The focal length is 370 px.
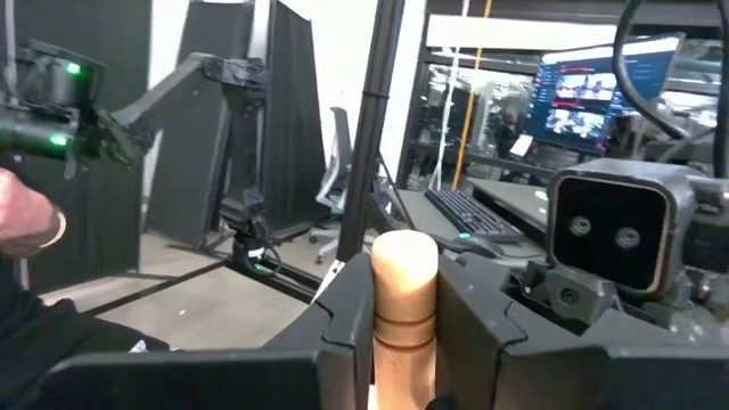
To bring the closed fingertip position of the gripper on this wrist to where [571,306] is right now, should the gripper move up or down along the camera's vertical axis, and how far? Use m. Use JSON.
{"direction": "down", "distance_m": 0.023}

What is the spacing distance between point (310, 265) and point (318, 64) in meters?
1.872

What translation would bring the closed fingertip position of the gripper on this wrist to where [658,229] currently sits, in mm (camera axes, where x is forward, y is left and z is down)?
(19, -90, -10)

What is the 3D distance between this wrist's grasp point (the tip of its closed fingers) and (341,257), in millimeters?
552

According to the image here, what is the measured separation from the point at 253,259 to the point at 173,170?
90.70 inches

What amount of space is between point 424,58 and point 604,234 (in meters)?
3.605

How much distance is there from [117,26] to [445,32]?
2.534 m

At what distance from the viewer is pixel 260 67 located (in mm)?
634

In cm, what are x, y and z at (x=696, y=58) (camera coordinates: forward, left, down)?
(274.5, -243.5, -110.7)

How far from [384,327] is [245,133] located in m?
0.631

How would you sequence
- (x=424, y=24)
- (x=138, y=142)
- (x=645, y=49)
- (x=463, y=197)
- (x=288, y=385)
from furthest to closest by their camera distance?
(x=424, y=24) → (x=463, y=197) → (x=645, y=49) → (x=138, y=142) → (x=288, y=385)

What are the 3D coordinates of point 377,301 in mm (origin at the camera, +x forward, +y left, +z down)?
(96, -1, 25)

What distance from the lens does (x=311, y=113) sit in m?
3.289

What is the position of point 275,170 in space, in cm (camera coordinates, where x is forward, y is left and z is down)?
(291.8, 76.6, -28.3)

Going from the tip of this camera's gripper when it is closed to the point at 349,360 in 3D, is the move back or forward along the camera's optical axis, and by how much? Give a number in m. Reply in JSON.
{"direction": "back", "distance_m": 0.056}

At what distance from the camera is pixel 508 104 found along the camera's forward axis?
3.321 metres

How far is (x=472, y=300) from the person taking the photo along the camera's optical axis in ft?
0.245

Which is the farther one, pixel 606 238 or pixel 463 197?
pixel 463 197

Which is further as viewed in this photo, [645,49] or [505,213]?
[505,213]

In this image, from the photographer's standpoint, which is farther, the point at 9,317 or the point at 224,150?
the point at 224,150

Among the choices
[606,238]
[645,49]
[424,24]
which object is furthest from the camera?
[424,24]

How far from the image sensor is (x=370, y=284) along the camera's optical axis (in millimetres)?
84

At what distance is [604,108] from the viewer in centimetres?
105.6

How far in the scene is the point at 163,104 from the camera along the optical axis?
21.00 inches

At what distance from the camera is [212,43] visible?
2695 mm

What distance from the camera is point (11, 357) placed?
548 millimetres

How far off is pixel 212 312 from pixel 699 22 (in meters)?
3.836
